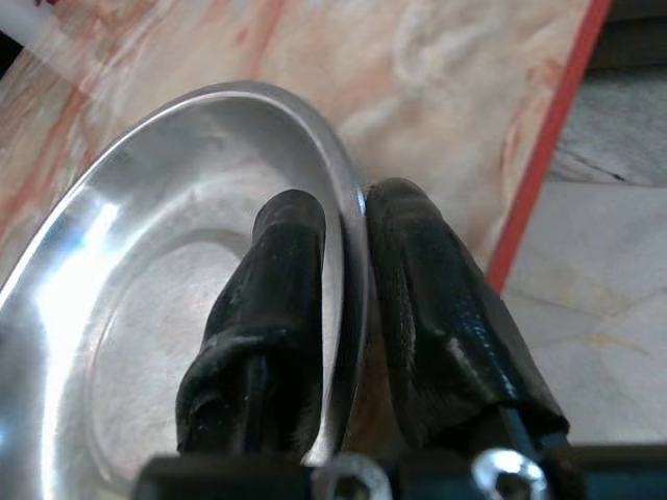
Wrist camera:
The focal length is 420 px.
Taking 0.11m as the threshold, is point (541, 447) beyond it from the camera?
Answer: No
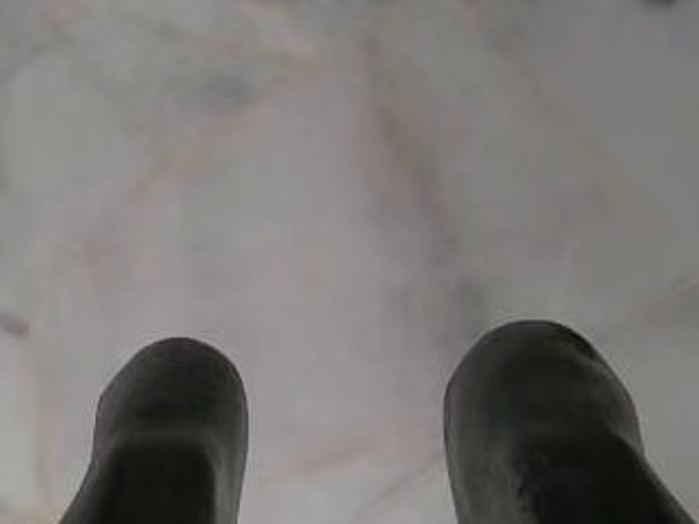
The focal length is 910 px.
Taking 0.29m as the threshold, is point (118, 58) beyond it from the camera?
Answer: Yes
